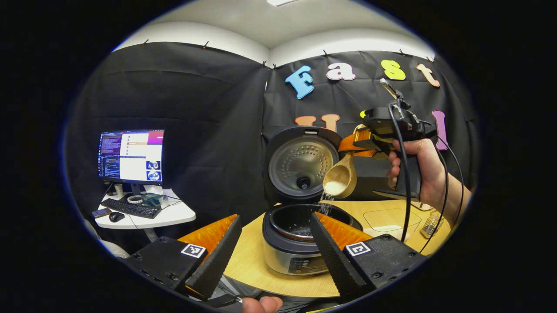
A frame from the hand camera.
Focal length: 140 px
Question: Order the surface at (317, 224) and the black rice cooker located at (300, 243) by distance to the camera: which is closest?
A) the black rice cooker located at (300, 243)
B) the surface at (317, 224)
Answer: B) the surface at (317, 224)

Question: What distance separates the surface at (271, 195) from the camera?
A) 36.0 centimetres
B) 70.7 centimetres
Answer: A) 36.0 centimetres

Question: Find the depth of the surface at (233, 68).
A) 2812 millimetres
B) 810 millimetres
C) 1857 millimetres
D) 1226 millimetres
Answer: B) 810 millimetres

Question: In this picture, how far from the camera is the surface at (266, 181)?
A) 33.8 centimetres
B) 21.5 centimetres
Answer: A) 33.8 centimetres

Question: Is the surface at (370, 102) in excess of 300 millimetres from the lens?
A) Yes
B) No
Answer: A) Yes

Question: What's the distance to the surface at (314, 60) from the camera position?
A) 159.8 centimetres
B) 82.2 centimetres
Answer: B) 82.2 centimetres

